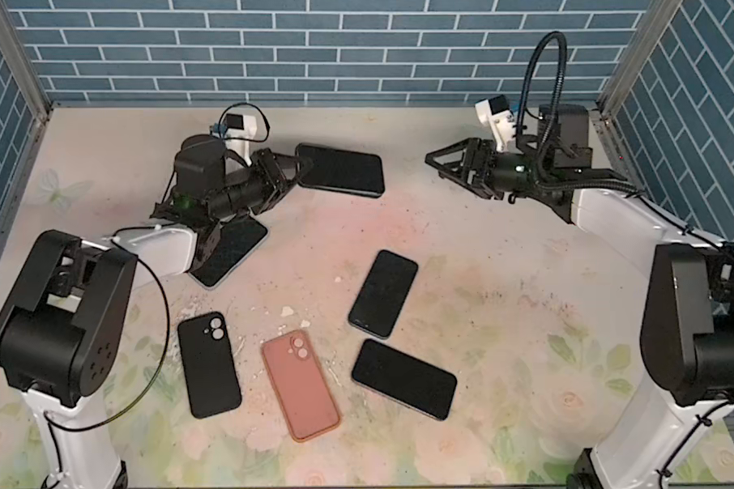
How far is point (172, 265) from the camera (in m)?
0.683
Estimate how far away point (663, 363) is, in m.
0.522
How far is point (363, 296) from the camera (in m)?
0.955
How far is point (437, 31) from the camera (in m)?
1.131
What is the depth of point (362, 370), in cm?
87.1
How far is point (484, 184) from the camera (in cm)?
83.8
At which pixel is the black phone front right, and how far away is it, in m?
(420, 385), 0.895 m
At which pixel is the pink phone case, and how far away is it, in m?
(307, 401), 0.857 m
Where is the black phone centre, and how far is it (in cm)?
(375, 309), 94.2 cm
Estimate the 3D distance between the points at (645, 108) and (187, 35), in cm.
90.1
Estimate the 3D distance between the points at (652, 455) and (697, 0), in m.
0.777
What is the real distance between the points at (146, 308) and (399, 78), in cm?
66.4
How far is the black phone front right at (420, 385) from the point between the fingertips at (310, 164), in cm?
37.1
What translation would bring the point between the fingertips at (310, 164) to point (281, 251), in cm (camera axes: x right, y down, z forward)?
-4.9, 15.1, 11.6
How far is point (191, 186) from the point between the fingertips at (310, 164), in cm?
22.1
